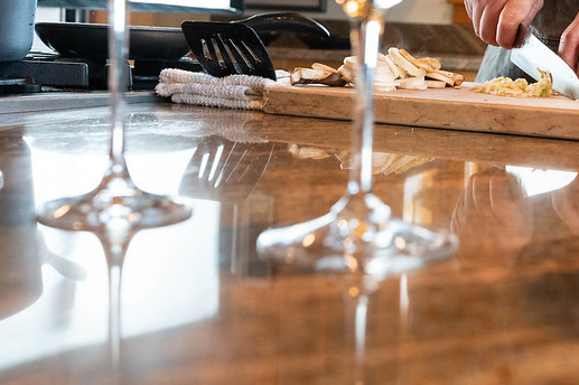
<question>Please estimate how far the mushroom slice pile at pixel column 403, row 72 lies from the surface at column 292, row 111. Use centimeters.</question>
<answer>~18.4cm</answer>
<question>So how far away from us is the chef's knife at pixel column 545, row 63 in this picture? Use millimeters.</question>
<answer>~1429mm</answer>
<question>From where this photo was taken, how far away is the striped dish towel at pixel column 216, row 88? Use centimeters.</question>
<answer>~132.1cm</answer>
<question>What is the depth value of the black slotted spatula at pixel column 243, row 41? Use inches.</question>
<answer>~52.3in</answer>
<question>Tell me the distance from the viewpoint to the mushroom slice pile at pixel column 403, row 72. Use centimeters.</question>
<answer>~142.9cm</answer>
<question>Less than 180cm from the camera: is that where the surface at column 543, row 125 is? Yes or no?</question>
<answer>yes</answer>
